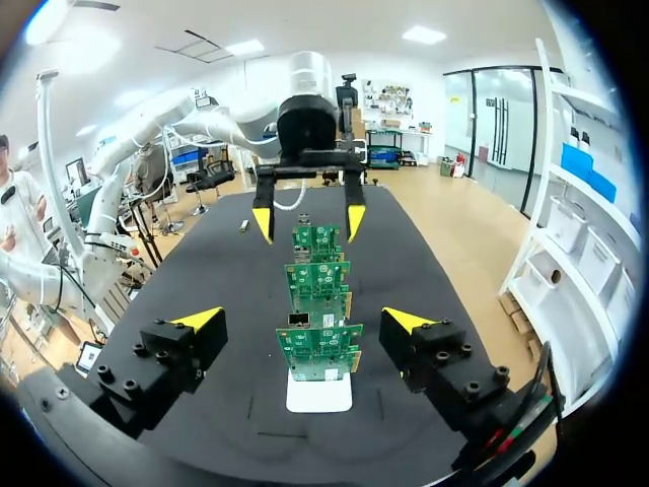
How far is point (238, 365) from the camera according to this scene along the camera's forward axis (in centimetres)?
25.1

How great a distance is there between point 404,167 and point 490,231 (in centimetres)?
236.4

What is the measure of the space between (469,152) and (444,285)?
14.682 feet

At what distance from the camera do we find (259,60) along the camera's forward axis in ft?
9.84

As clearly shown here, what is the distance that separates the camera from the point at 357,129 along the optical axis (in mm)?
2896

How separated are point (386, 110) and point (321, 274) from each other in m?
4.42

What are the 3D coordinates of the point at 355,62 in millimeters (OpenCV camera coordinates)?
(845, -3341, 3028)

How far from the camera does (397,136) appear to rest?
3684 millimetres

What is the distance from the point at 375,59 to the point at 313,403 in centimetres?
476.2

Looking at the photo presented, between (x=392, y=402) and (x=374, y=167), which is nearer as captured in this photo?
(x=392, y=402)

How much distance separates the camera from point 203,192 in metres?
3.40

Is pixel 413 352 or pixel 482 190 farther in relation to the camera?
pixel 482 190

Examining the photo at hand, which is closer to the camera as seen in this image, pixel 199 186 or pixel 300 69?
pixel 300 69

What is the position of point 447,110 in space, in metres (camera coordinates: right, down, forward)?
(2.994, -2.782, 3.377)

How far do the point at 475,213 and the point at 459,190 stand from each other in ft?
2.76

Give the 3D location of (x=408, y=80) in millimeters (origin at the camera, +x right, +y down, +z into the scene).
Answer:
(1960, -3162, 3148)

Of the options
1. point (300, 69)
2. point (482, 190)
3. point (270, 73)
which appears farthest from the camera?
point (270, 73)

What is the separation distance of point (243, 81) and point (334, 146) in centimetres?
441.6

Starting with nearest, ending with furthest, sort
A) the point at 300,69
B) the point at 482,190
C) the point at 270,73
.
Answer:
1. the point at 300,69
2. the point at 482,190
3. the point at 270,73

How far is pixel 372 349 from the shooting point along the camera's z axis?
10.37 inches

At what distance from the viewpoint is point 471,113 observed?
9.172ft

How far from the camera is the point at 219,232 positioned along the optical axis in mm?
584

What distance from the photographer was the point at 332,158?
249 mm
